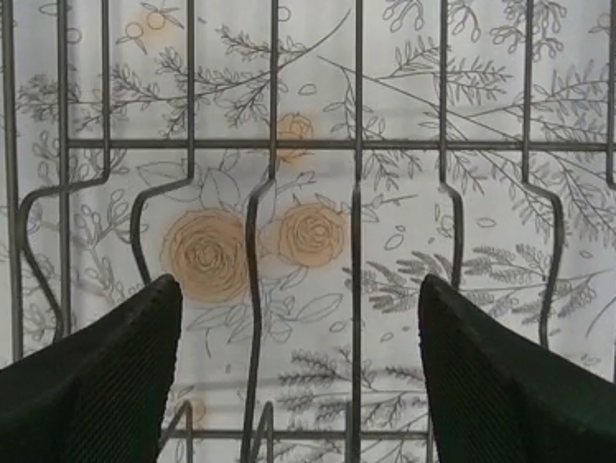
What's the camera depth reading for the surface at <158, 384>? 12.4 cm
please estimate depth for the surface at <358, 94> 25.3 cm
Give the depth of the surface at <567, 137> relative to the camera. 26.6 cm
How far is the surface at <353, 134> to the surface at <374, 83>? 2.2 cm
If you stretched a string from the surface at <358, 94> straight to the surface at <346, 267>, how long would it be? 7.0 cm
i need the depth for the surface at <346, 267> 26.5 cm
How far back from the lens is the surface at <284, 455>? 27.6 cm
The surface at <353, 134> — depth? 25.6 cm
